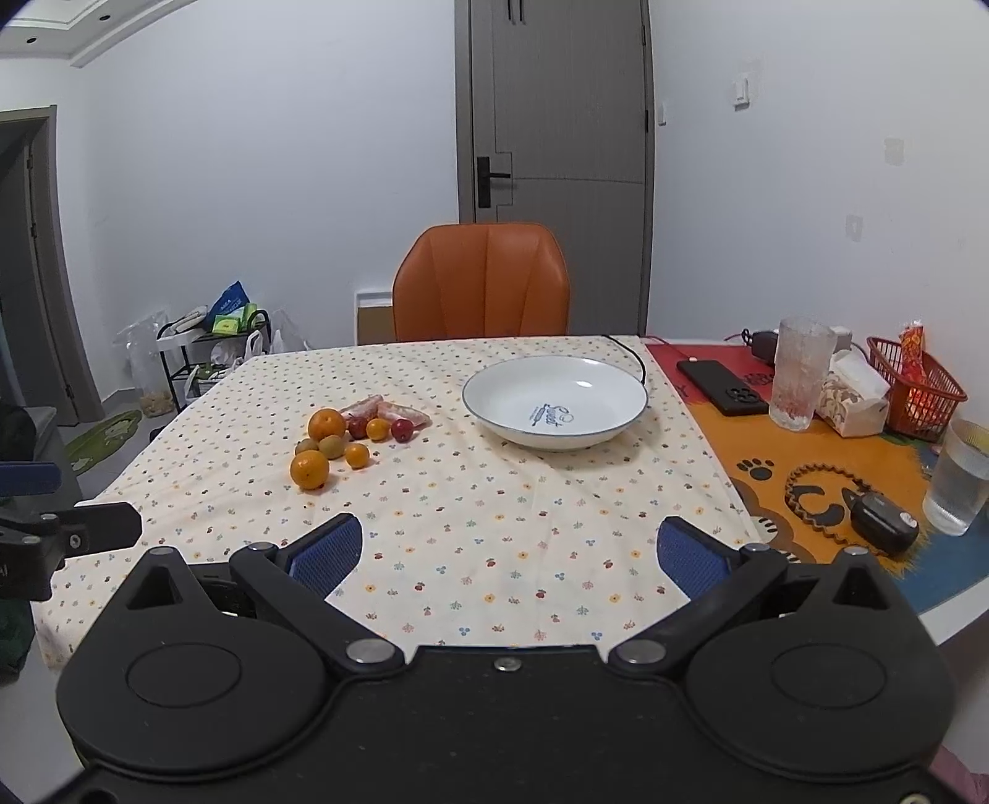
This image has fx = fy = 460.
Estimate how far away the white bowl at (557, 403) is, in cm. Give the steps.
True size ≈ 20.1 cm
Edges: (464, 403), (646, 403)
Apparent size = 646 - 464 = 182 px
Distance from the camera = focal length · true size / apparent size = 460 · 20.1 / 182 = 50.8 cm
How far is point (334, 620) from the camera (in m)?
0.06
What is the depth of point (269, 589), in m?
0.07
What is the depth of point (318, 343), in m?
2.19
